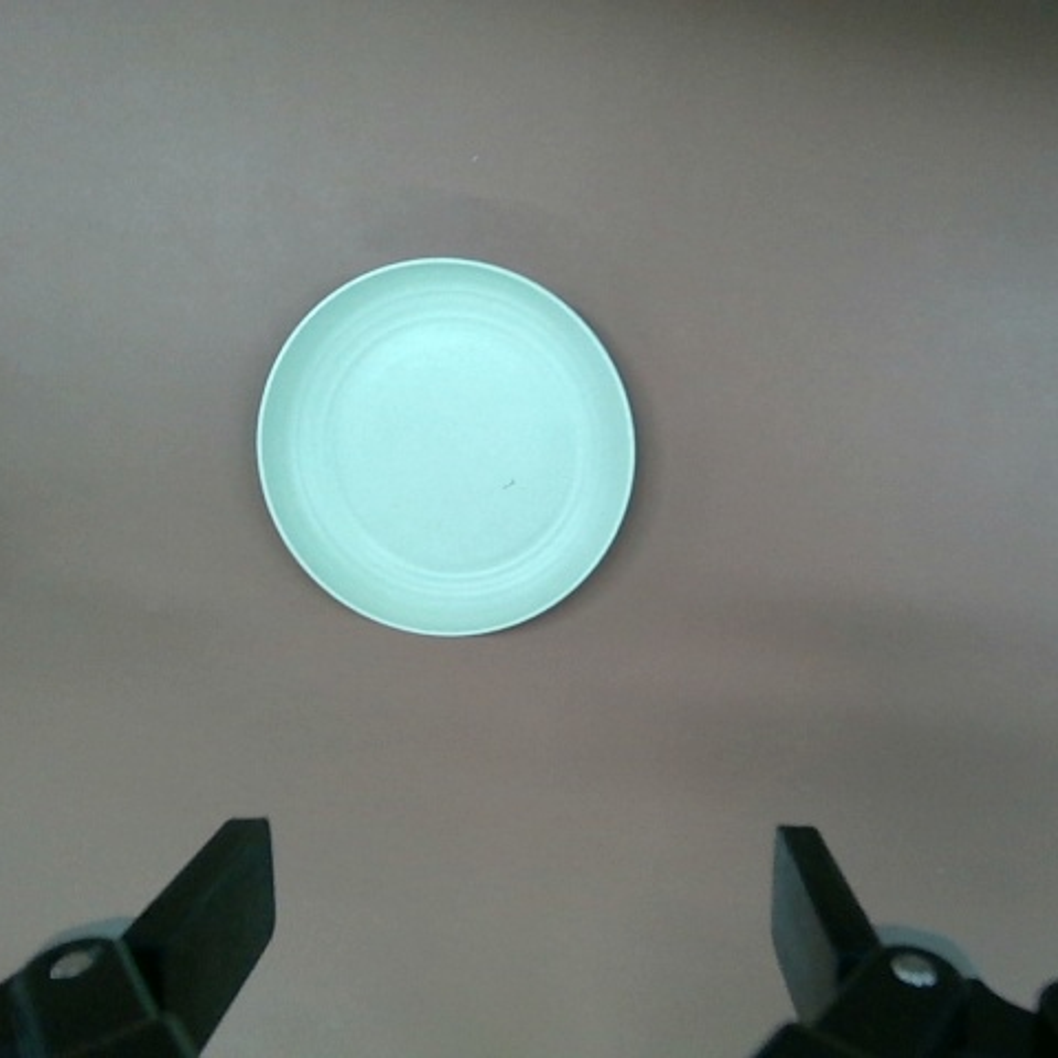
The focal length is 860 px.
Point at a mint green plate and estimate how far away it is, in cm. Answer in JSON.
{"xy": [446, 439], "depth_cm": 53.0}
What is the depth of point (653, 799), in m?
0.569
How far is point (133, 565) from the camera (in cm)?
55.0
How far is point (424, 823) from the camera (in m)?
0.574
